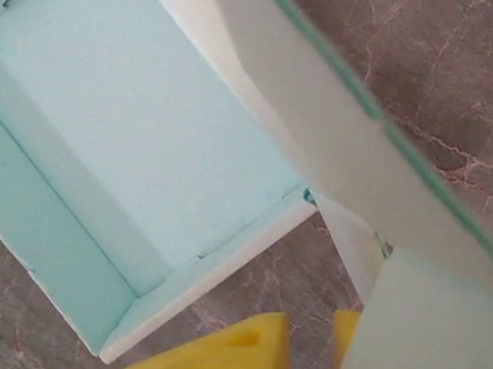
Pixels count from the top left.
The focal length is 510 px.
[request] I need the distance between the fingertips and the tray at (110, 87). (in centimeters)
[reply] 15.8 centimeters
